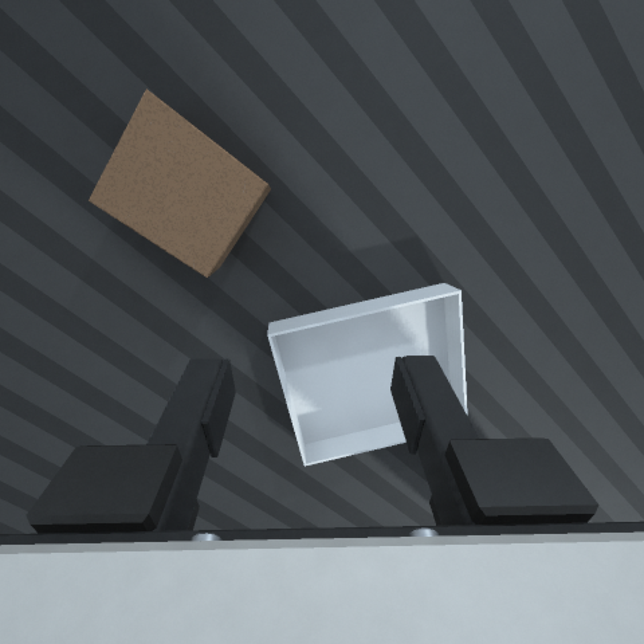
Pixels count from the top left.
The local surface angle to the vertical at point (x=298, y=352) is 90°.
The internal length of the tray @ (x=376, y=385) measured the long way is 13 cm.
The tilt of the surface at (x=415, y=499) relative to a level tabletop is 0°.
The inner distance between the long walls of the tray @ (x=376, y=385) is 12 cm.
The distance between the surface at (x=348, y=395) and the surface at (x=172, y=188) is 20 cm.
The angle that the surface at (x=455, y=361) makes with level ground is 89°.
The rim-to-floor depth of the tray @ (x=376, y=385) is 2 cm.
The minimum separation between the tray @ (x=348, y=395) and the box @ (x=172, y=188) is 5 cm.
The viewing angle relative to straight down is 20°.
